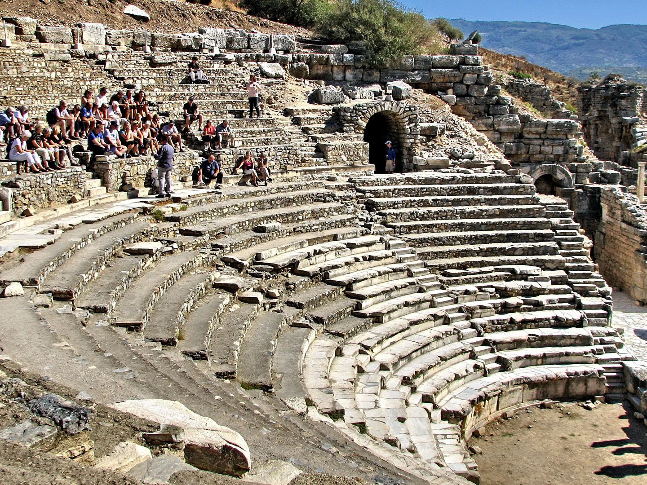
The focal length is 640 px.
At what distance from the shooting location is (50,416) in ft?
14.3

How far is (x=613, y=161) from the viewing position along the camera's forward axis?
29.6 metres

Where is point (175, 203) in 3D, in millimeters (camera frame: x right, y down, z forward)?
(-2812, -749, 12144)

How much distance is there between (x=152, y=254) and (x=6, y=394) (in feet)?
16.6

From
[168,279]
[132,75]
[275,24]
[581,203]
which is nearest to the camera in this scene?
[168,279]

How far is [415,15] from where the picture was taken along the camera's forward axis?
74.1ft

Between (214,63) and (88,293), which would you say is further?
(214,63)

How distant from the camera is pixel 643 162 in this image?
78.6ft

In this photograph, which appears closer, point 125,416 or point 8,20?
point 125,416

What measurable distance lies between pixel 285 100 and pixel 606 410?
1212cm

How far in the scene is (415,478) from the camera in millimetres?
6057

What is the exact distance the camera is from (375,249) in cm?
1319

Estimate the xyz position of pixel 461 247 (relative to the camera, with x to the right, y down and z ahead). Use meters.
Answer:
(3.09, 0.11, 14.28)

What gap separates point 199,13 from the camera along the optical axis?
24.0 meters

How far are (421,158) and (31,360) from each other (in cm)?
1388

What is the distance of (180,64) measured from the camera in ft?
61.1

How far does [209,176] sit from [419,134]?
741cm

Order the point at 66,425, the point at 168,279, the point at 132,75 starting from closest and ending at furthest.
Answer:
1. the point at 66,425
2. the point at 168,279
3. the point at 132,75

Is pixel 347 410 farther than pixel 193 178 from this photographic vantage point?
No

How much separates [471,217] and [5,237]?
33.6 feet

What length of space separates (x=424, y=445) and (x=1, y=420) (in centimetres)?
557

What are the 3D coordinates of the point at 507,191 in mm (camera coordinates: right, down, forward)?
(4647, -1274, 16056)

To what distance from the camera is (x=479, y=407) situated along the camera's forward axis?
34.6 ft
